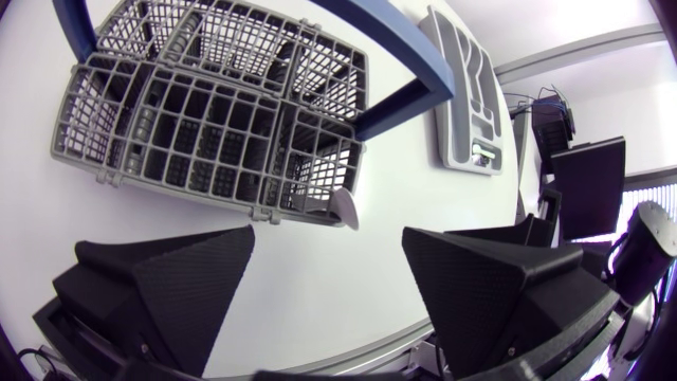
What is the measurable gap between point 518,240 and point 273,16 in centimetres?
25.4

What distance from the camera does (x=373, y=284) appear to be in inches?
12.40

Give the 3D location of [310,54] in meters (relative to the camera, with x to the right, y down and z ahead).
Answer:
(-0.013, -0.086, 0.159)

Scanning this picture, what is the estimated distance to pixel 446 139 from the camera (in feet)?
1.250

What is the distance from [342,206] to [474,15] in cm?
98.7

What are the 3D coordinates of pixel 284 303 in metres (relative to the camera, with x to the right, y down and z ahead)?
(-0.053, 0.155, 0.252)

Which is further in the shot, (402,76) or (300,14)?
(402,76)

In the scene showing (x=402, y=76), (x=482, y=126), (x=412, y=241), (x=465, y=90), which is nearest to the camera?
(x=412, y=241)

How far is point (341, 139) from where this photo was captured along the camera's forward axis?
16.6 cm

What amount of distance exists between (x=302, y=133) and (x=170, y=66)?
10.2cm

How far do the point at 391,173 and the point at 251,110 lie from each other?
0.838 feet

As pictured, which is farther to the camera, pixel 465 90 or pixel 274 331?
pixel 465 90

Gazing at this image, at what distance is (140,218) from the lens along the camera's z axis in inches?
7.41

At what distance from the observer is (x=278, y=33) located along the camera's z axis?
152mm

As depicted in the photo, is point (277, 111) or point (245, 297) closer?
point (277, 111)

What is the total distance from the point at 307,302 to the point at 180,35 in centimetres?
30.1

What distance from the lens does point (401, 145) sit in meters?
0.367

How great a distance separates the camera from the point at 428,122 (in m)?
0.410

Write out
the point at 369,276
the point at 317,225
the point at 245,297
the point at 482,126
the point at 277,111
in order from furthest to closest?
the point at 482,126 → the point at 369,276 → the point at 317,225 → the point at 245,297 → the point at 277,111

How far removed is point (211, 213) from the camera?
0.228 m

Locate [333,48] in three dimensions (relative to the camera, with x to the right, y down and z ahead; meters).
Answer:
(0.004, -0.100, 0.174)

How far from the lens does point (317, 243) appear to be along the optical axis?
282 mm

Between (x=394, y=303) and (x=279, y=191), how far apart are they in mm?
302
